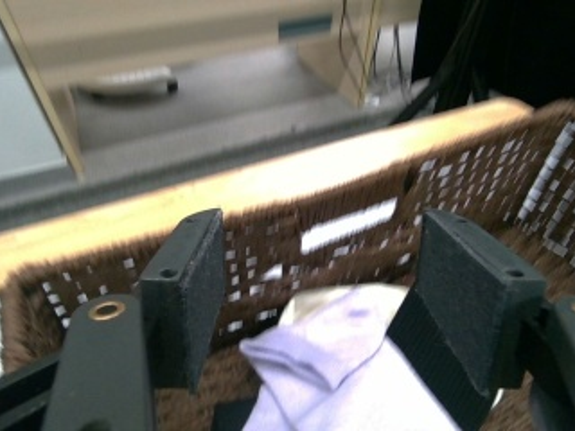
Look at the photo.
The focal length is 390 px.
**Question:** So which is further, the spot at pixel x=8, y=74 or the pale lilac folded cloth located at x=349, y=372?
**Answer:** spot at pixel x=8, y=74

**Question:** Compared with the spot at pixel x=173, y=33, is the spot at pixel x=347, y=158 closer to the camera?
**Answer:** Yes.

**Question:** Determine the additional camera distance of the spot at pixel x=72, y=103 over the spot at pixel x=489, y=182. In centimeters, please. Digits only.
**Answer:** 137.8

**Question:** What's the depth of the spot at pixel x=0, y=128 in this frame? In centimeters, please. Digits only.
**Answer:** 117.9

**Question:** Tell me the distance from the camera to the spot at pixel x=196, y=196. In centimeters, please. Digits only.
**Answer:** 40.8

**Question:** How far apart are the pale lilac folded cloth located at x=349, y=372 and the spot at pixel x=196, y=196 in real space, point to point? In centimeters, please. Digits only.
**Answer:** 24.7

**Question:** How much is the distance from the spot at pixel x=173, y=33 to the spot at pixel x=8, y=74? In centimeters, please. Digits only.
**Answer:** 49.3

